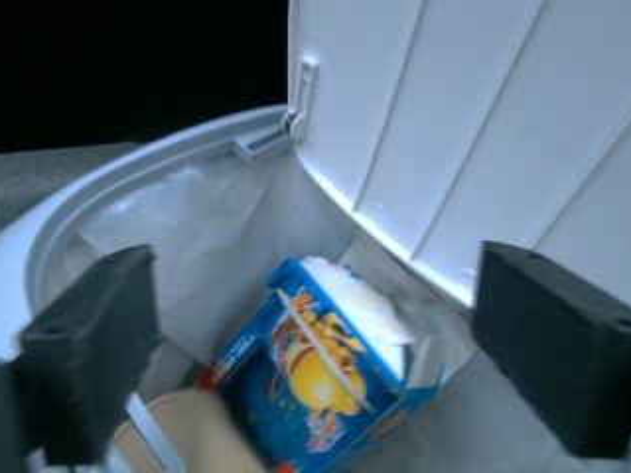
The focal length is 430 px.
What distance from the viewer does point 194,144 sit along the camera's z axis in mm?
171

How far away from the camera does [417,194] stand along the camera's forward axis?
16.5 centimetres

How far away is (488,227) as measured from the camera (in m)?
0.151

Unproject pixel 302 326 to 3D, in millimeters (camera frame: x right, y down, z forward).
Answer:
(-7, 44, 211)

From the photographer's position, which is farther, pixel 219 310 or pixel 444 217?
pixel 219 310

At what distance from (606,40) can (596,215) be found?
4.6 cm

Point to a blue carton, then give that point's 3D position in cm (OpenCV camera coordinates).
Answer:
(326,381), at (0.5, 7.0, 20.8)

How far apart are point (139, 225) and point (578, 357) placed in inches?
5.82

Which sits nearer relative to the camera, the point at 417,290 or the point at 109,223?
the point at 109,223

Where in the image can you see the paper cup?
[190, 440]

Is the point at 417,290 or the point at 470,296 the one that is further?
the point at 417,290

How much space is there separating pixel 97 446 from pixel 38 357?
0.017 meters

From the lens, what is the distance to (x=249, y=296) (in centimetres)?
24.5

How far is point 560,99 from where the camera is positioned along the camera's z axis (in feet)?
0.394

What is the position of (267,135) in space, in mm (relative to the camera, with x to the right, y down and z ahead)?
(-22, -45, 188)

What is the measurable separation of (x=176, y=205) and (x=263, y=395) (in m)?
0.119

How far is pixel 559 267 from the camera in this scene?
87 millimetres

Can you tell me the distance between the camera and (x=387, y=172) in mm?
170

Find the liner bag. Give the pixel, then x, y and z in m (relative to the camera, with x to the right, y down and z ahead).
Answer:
(188,245), at (-0.058, 0.004, 0.190)

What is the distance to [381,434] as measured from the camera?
21.1 centimetres
